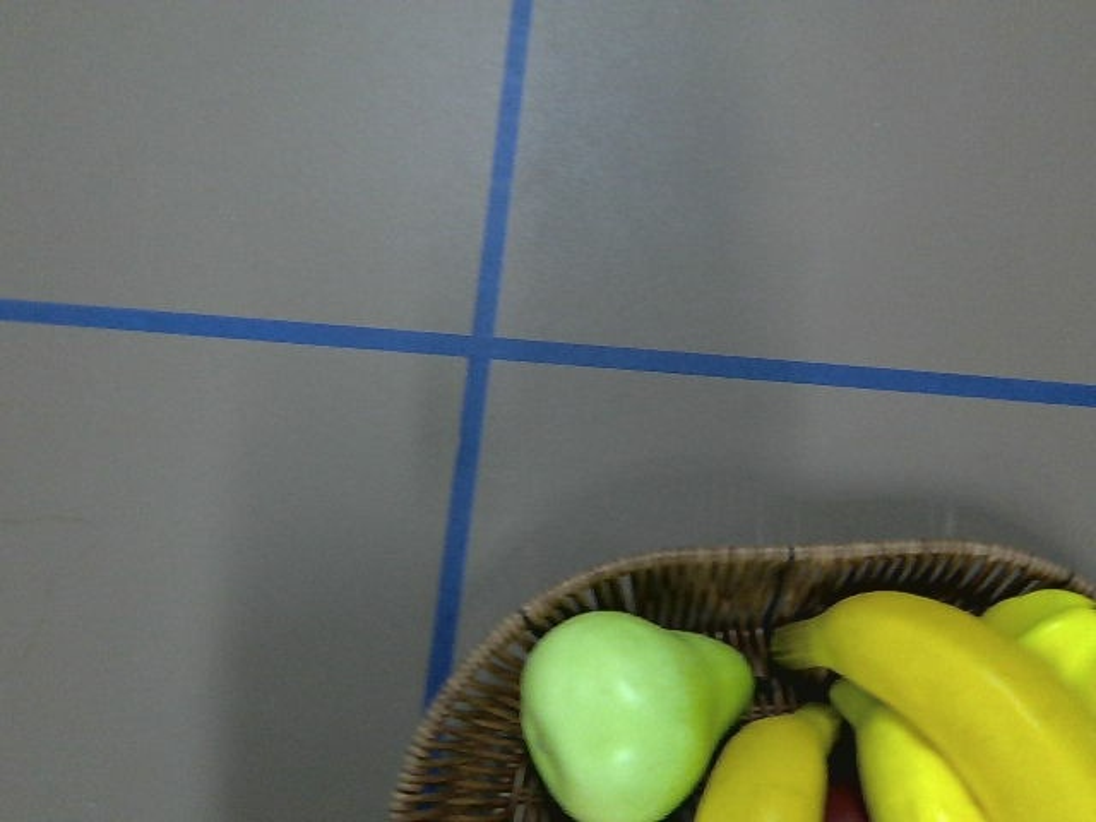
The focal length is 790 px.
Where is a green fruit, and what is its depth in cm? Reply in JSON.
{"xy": [629, 701], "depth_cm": 25.5}
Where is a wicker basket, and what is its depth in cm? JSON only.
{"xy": [466, 762], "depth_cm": 30.3}
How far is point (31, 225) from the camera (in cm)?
36.0
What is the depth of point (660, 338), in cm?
35.7
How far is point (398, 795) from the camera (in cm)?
28.5
